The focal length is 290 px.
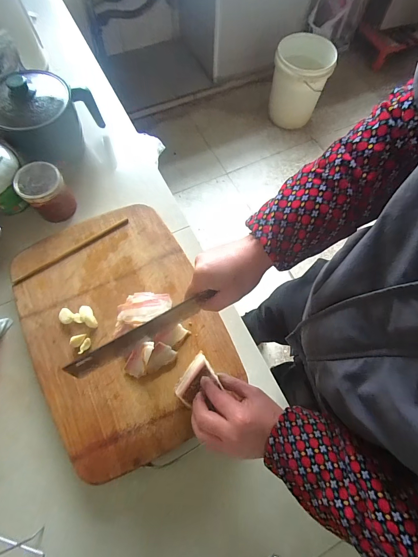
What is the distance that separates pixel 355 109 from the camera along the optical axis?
5.786 feet

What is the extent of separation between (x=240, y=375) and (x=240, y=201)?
115.8 centimetres

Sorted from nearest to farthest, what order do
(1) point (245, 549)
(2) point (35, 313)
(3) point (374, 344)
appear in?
1. (3) point (374, 344)
2. (1) point (245, 549)
3. (2) point (35, 313)

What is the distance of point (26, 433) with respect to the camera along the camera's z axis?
489 mm

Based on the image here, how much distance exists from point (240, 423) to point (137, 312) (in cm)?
23.1

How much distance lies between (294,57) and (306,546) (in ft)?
6.354

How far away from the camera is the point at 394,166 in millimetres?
310

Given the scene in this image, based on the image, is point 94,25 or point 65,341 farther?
point 94,25

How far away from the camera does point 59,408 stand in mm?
454

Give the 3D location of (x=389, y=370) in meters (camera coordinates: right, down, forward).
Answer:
(0.156, 0.080, 0.254)

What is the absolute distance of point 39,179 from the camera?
55.3 cm

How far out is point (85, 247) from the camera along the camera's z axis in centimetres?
55.3

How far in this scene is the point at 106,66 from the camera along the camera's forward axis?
6.162 feet

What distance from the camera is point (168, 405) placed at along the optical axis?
18.16 inches

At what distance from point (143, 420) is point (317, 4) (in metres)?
2.711

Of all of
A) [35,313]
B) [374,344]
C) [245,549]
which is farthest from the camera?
[35,313]

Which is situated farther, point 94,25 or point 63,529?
point 94,25

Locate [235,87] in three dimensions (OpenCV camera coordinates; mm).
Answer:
(164, -1171, 1803)

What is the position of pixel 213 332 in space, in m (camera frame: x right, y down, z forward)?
(0.007, 0.093, 0.504)

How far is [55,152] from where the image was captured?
625 millimetres

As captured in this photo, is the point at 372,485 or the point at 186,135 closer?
the point at 372,485

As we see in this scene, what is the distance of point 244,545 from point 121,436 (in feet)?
0.779

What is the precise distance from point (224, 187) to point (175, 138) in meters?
0.426
